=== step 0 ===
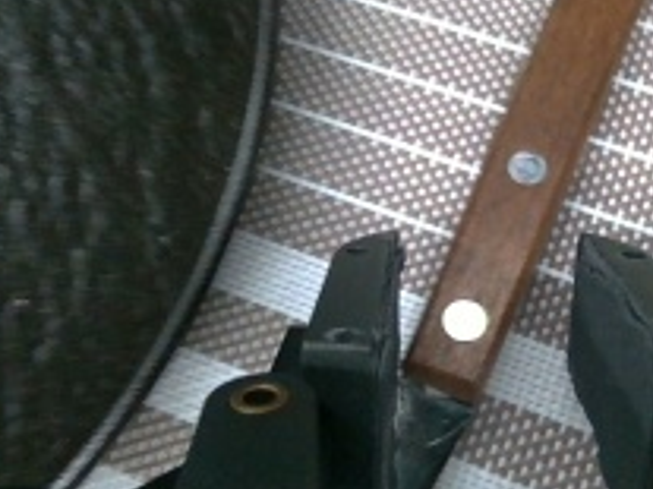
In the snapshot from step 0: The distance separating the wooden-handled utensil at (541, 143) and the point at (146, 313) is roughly 7.0 centimetres.
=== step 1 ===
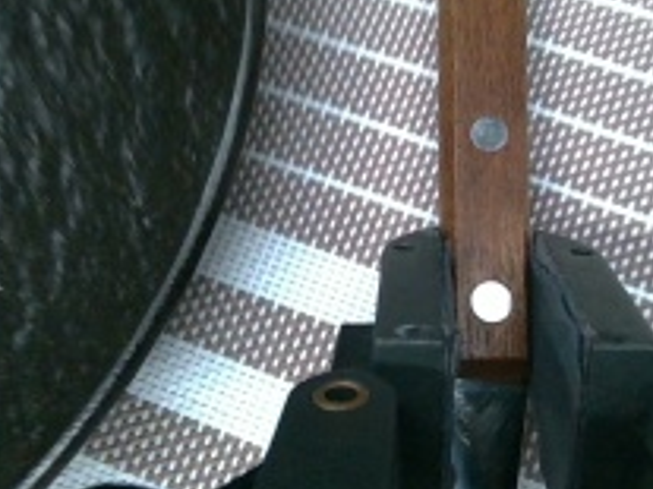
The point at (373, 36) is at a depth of 13.1 centimetres.
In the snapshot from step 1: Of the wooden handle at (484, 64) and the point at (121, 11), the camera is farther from the point at (121, 11).
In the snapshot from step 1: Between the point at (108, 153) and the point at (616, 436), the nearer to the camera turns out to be the point at (616, 436).
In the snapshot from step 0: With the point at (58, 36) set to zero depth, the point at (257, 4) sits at -2.1 centimetres.
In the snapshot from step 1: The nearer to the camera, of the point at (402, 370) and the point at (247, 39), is the point at (402, 370).
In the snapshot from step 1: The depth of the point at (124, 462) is 12.1 centimetres.
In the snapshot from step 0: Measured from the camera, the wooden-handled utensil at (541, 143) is 11.3 centimetres away.
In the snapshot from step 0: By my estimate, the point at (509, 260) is 10.6 centimetres from the camera.
